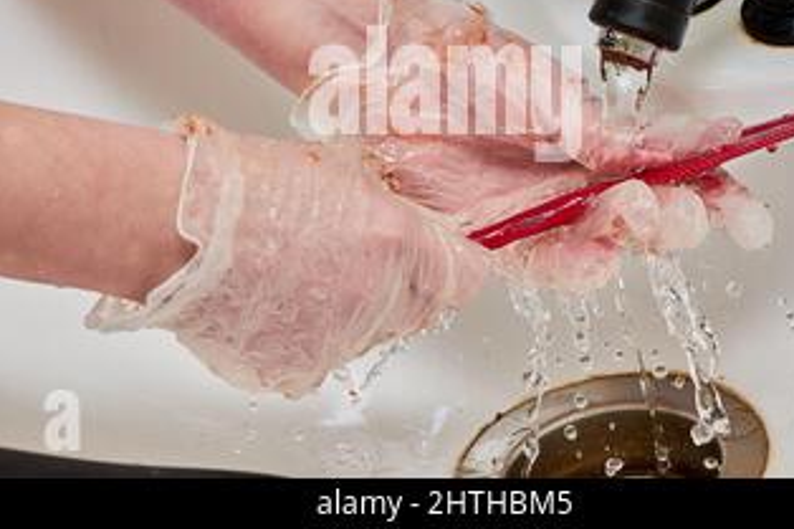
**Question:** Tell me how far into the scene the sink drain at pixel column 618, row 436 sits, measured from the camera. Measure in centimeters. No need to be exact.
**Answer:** ~131 centimeters

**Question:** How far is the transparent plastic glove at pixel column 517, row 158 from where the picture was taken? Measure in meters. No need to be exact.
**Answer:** ~1.28 meters

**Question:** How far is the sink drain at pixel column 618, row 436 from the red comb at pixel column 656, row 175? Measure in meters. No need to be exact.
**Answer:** ~0.13 meters

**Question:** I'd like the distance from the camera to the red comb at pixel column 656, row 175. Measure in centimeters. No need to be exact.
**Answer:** ~125 centimeters

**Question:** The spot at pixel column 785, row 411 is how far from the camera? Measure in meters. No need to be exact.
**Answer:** ~1.30 meters

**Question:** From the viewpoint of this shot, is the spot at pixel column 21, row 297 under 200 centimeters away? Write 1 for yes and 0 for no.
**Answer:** 1

